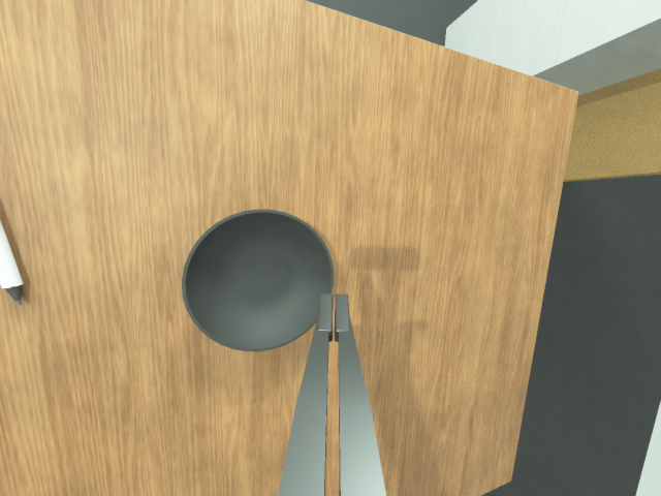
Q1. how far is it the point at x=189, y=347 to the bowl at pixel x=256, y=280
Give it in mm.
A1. roughly 99 mm

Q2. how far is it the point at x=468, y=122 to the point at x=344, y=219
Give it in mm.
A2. roughly 227 mm

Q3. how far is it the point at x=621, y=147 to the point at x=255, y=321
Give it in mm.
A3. roughly 1462 mm

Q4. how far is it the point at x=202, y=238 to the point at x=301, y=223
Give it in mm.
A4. roughly 91 mm

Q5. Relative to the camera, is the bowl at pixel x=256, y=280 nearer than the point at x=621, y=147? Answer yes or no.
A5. yes

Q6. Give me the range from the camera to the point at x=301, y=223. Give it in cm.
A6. roughly 25.0 cm

